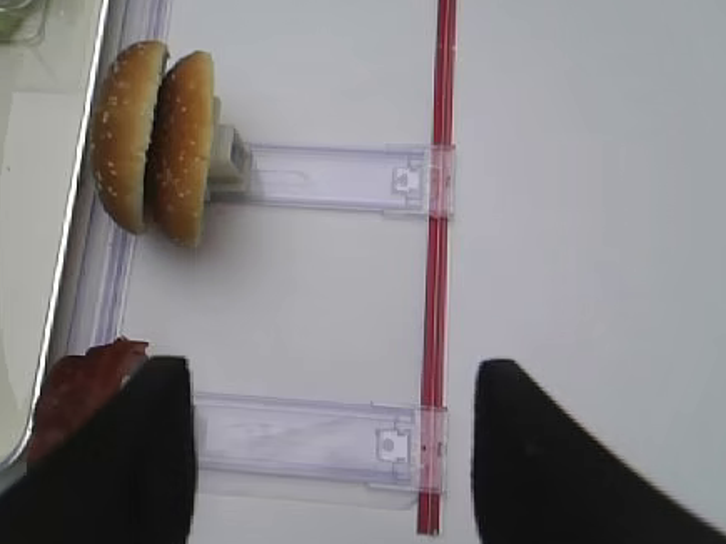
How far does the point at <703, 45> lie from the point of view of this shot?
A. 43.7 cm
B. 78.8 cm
A
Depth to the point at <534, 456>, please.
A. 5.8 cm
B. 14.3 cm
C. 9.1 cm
C
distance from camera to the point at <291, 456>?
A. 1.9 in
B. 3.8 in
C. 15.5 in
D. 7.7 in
C
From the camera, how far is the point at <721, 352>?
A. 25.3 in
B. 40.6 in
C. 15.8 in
C
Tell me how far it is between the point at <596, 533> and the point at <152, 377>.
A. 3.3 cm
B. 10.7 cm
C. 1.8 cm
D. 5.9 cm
D
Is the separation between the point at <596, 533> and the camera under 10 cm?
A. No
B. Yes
B
